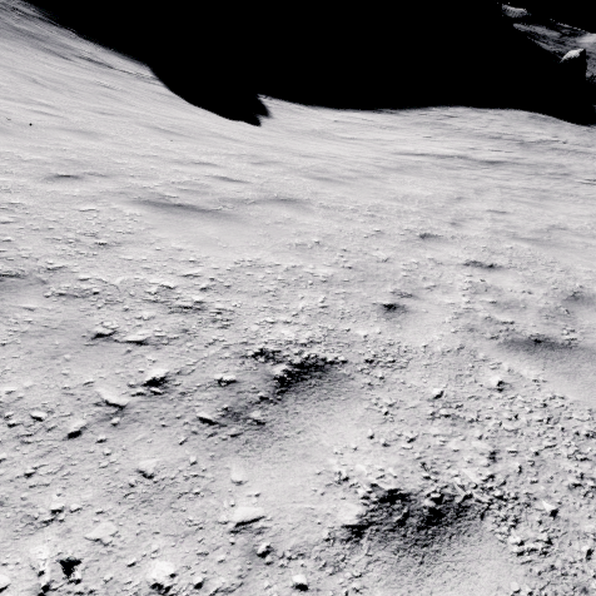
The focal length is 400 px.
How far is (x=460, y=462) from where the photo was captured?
6.96 feet

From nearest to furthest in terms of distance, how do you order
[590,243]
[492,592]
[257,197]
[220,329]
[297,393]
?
[492,592]
[297,393]
[220,329]
[257,197]
[590,243]

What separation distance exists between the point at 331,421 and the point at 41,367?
156 cm

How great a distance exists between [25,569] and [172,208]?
394 cm

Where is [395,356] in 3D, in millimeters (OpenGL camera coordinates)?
(728, -437, -2914)

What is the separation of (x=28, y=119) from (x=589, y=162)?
2287 centimetres

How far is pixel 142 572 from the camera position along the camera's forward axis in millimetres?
1453

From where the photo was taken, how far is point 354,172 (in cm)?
971

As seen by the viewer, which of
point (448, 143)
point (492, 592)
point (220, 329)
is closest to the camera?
point (492, 592)

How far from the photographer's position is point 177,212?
4.72 m

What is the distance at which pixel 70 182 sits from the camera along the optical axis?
193 inches

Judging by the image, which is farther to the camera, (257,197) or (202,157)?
(202,157)

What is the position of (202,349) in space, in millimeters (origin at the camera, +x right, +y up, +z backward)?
(-591, -331, -2552)

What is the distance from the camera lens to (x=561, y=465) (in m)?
2.21

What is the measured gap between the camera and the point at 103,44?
2140 centimetres

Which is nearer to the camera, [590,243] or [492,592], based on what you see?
[492,592]

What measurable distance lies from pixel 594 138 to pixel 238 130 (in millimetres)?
29981

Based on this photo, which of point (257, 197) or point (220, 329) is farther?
point (257, 197)

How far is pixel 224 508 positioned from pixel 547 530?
5.15 feet

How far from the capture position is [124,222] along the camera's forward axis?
4.16 meters

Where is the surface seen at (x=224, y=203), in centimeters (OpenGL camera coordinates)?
(-93, 121, -537)

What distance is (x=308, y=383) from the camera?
2481 mm

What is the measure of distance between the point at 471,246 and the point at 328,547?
5.32 metres
